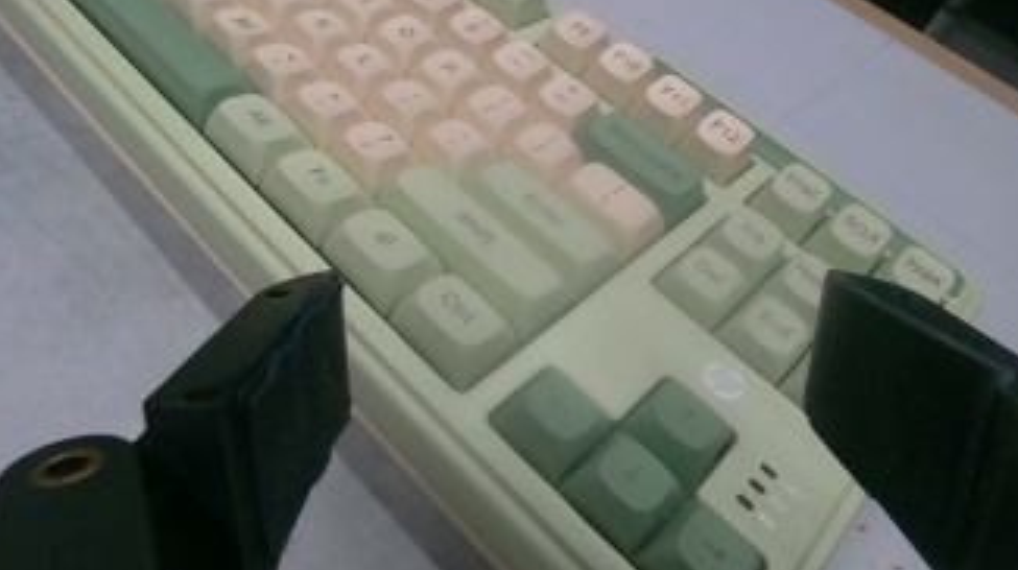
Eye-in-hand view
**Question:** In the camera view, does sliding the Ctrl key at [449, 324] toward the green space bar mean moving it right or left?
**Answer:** left

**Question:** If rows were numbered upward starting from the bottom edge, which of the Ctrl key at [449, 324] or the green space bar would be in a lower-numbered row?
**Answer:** the Ctrl key

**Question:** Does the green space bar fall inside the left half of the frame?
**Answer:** yes

